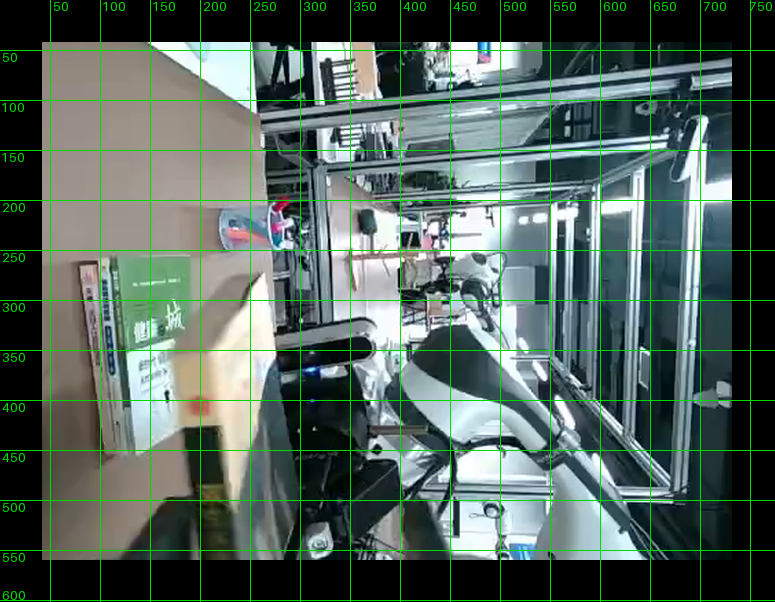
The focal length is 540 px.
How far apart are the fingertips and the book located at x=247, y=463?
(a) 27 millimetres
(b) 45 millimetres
a
